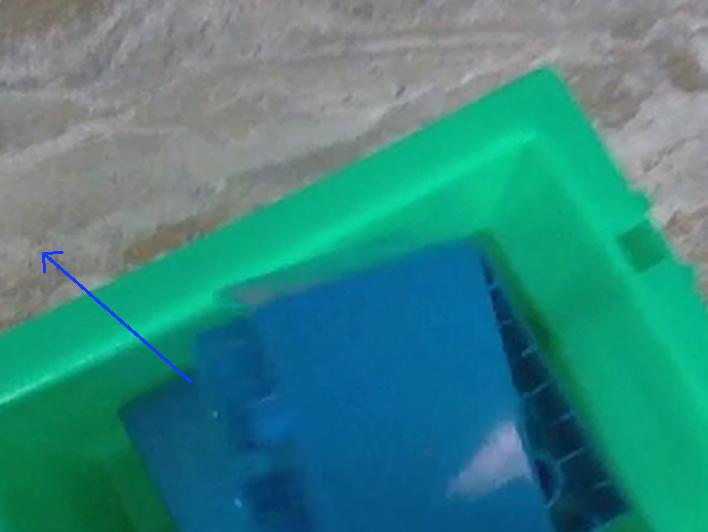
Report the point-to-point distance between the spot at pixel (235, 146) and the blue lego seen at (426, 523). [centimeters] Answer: 16.6 cm.
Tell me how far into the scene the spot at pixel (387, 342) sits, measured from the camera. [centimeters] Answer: 8.6 cm.
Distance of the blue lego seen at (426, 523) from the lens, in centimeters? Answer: 8.5 cm.
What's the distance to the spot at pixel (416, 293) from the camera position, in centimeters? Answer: 8.6 cm.
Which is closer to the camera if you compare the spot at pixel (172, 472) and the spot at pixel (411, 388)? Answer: The spot at pixel (411, 388).
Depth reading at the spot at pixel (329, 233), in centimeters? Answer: 15.2 cm.
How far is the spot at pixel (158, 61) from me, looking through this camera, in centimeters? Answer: 24.4 cm.
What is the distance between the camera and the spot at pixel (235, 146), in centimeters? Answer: 23.8 cm.
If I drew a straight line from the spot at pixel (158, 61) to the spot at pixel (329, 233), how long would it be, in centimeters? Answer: 11.2 cm.
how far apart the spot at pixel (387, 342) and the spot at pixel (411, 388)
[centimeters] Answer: 0.5 cm.
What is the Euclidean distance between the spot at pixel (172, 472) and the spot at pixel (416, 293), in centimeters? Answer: 10.7 cm.
